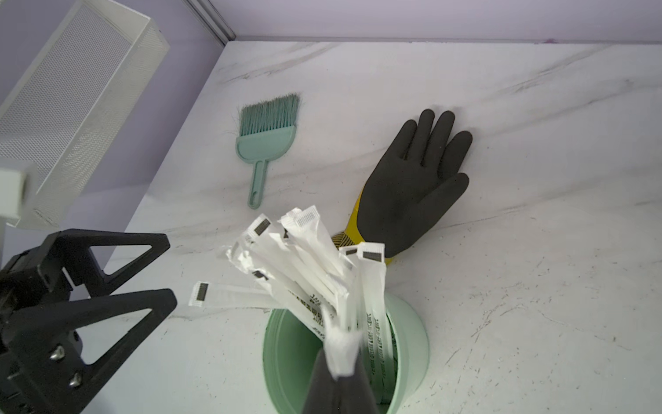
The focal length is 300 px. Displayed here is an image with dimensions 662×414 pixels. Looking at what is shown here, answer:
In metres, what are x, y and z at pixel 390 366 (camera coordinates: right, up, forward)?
(0.042, -0.104, 0.211)

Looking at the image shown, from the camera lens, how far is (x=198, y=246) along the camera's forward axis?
1.637ft

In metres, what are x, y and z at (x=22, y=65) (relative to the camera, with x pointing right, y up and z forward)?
(-0.459, 0.197, 0.439)

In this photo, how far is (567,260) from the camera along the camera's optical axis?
295mm

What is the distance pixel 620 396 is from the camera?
0.252 metres

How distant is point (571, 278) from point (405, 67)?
334 mm

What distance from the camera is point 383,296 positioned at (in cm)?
18.4

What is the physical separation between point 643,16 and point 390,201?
346mm

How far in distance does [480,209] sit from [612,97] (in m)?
0.187

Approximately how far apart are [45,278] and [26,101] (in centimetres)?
38.3

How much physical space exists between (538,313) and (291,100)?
17.37 inches

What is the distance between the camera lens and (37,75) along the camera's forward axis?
17.43 inches

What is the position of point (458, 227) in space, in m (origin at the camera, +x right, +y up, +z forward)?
(0.150, -0.022, 0.346)

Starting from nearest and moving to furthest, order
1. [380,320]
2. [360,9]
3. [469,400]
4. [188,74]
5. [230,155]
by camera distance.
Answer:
[380,320], [469,400], [360,9], [230,155], [188,74]

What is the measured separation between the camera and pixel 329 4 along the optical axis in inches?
19.62

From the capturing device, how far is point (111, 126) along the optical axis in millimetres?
449

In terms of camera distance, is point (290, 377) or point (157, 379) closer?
point (290, 377)

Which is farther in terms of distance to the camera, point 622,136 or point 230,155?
point 230,155

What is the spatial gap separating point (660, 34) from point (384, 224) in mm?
380

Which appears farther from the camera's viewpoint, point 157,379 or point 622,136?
point 157,379

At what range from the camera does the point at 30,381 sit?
167 millimetres

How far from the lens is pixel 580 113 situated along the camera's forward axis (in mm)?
333

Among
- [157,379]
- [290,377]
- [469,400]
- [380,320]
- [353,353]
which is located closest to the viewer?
[353,353]
